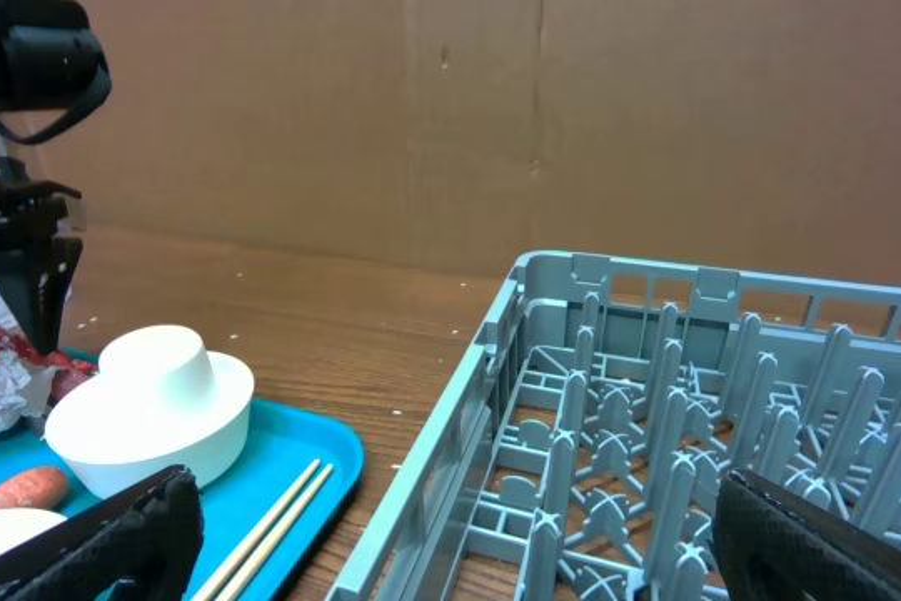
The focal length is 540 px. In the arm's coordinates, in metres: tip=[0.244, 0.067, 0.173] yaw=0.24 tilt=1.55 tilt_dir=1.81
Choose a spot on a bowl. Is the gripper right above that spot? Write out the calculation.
Bowl: at (154, 416)
Where the gripper would land: below the picture
Error right in the picture ≈ -0.179 m
Error up in the picture ≈ 0.184 m
Picture right, in the arm's axes = (cos(yaw), sin(yaw)) = (cos(0.24), sin(0.24)) = (0.971, 0.238)
Picture up, in the arm's axes = (-sin(yaw), cos(yaw)) = (-0.238, 0.971)
Move = error right * picture right + error up * picture up = -0.179 * (0.971, 0.238) + 0.184 * (-0.238, 0.971) = (-0.218, 0.136) m
Goal = tip + move = (0.244, 0.067) + (-0.218, 0.136) = (0.026, 0.203) m
Length of the move = sqrt((-0.218)^2 + 0.136^2) = 0.257 m
Lined up (within 0.02 m)? 0.257 >= 0.02, so no
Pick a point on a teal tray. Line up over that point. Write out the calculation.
Teal tray: at (296, 436)
Where the gripper would land: below the picture
Error right in the picture ≈ -0.115 m
Error up in the picture ≈ 0.233 m
Picture right, in the arm's axes = (cos(yaw), sin(yaw)) = (cos(0.24), sin(0.24)) = (0.971, 0.238)
Picture up, in the arm's axes = (-sin(yaw), cos(yaw)) = (-0.238, 0.971)
Move = error right * picture right + error up * picture up = -0.115 * (0.971, 0.238) + 0.233 * (-0.238, 0.971) = (-0.167, 0.199) m
Goal = tip + move = (0.244, 0.067) + (-0.167, 0.199) = (0.077, 0.266) m
Length of the move = sqrt((-0.167)^2 + 0.199^2) = 0.260 m
Already lined up (within 0.02 m)? 0.260 >= 0.02, so no
